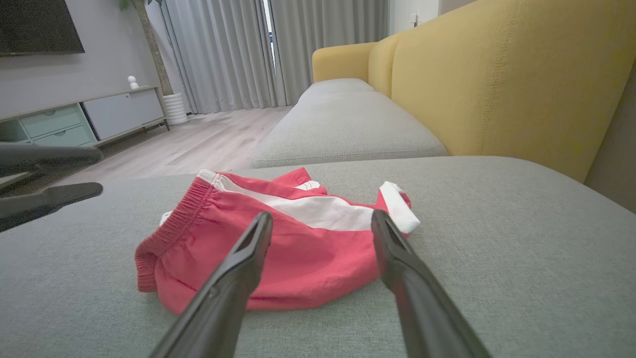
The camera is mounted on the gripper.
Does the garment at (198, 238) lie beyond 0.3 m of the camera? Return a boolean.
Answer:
False
